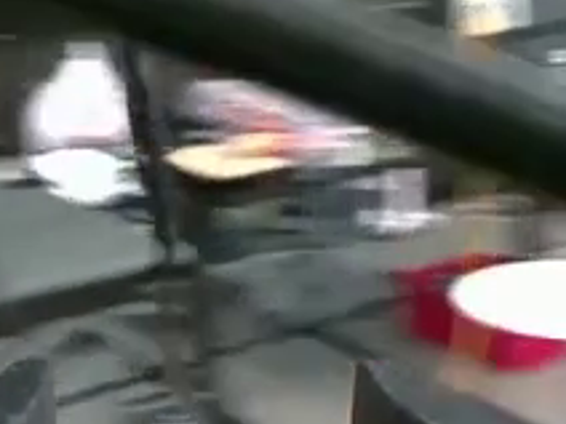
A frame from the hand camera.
1. In this picture, how far from the camera is the spot at pixel (209,374)?
2.67 metres
2. Compute the depth of the spot at pixel (89,406) in camera coordinates.
2.74 metres
3. Estimate the camera's range to the spot at pixel (535,6).
4.43 metres
